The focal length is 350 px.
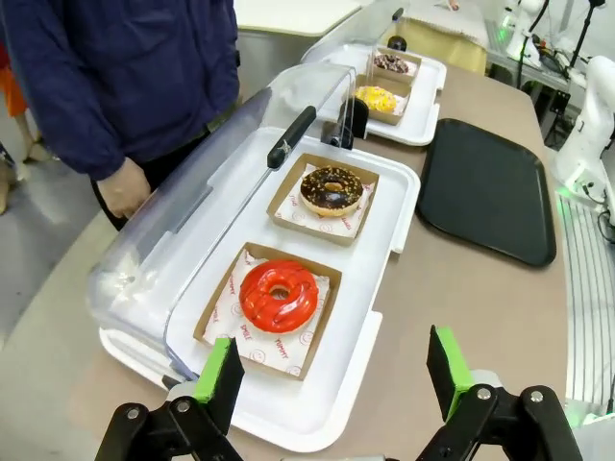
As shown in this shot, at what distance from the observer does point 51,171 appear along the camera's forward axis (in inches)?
71.09

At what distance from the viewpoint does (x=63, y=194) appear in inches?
66.19

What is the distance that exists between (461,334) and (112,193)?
1.977ft

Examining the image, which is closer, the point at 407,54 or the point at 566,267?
the point at 566,267

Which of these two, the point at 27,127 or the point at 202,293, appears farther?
the point at 27,127

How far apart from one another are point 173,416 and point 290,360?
11.78 inches

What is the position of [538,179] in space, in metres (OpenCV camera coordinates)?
(0.486, -0.119, 0.616)

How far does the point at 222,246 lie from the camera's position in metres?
0.47

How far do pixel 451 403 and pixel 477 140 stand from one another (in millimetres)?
708

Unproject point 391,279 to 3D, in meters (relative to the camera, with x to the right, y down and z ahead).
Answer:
(0.113, 0.059, 0.456)

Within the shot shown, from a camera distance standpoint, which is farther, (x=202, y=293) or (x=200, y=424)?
(x=202, y=293)

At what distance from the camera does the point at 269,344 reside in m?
0.39

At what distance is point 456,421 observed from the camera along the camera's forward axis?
0.08m

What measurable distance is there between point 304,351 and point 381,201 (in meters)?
0.27

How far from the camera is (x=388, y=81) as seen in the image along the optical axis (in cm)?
78.5

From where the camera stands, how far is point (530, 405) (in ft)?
0.26

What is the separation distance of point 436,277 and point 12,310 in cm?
179.9

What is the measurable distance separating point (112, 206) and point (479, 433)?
661 millimetres

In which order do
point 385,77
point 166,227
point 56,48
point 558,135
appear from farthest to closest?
1. point 558,135
2. point 385,77
3. point 56,48
4. point 166,227

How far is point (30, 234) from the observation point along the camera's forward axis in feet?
4.89

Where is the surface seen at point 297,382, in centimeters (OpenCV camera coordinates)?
(-1.1, 16.1, 36.0)

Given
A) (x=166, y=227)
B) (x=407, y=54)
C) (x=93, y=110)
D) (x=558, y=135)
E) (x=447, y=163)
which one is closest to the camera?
(x=166, y=227)

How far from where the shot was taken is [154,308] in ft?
0.75
